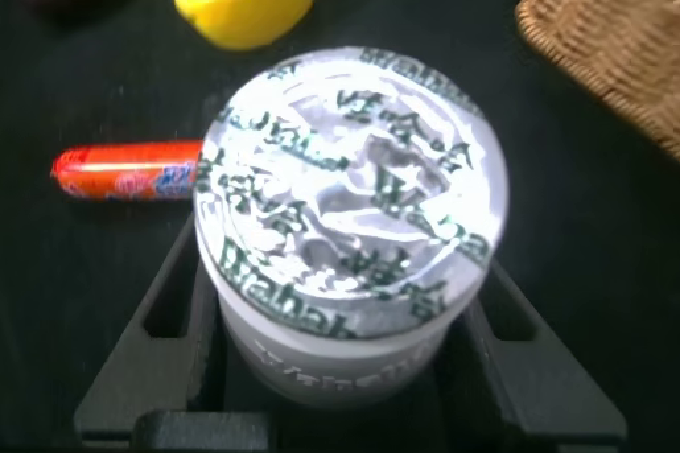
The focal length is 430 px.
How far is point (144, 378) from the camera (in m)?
0.070
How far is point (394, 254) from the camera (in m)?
0.063
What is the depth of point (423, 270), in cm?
6.3
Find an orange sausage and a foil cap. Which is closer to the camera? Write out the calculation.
Orange sausage: pixel (141, 171), depth ~ 21.6 cm
Foil cap: pixel (350, 194), depth ~ 6.7 cm
Depths: 6.7 < 21.6
Closer to the camera: foil cap
